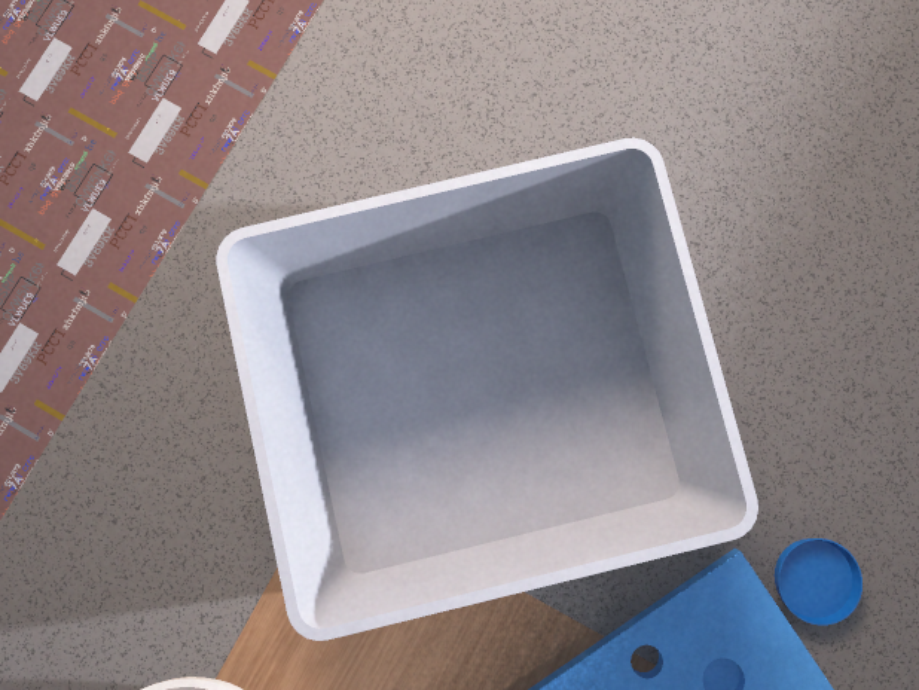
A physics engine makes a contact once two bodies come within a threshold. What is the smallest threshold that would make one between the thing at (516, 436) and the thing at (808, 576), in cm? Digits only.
8.1

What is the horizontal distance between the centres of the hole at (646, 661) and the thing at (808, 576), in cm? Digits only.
13.8

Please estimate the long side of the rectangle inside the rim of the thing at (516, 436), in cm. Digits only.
25.3

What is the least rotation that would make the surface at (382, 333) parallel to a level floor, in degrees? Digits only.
0

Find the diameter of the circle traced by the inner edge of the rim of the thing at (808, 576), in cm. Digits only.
5.8

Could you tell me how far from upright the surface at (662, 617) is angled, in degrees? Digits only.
89

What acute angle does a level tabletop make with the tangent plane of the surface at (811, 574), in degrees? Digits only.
0

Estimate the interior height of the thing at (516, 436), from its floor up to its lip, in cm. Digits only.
13.3

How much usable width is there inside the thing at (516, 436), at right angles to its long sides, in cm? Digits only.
22.3

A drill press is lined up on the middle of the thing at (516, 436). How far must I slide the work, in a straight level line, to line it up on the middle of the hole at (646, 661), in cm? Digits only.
22.7

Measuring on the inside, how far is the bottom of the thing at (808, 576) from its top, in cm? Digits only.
0.9

